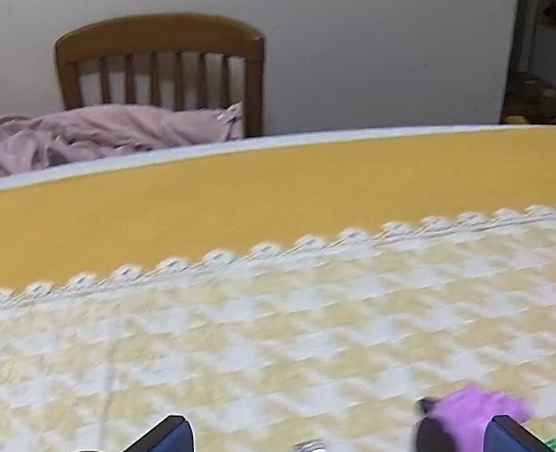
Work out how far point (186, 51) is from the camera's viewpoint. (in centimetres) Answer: 106.8 centimeters.
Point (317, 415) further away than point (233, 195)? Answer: No.
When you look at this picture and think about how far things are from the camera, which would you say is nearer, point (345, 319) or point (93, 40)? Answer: Point (345, 319).
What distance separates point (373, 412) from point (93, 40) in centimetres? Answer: 100.3 centimeters.
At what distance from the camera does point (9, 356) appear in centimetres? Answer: 34.7 centimeters.
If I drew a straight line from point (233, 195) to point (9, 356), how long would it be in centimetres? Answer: 23.9 centimeters.
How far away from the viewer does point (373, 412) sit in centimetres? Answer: 30.4 centimeters.
